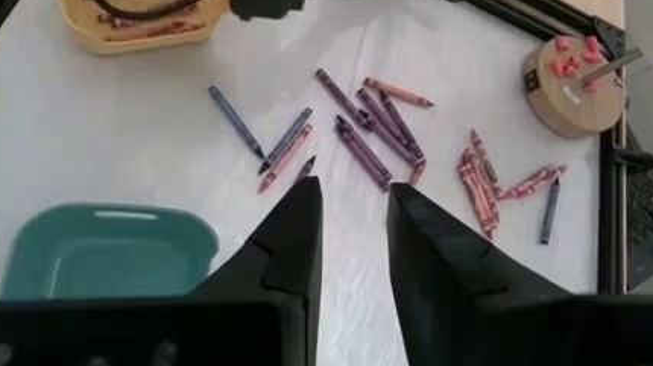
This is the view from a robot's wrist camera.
Operator: Moving forward 20 centimetres along where it's aimed, does the hand stay short of the blue-grey crayon seen at 233,117?
Robot: Yes
Operator: Say whether the blue-grey crayon seen at 233,117 is left of the gripper.
Robot: Yes
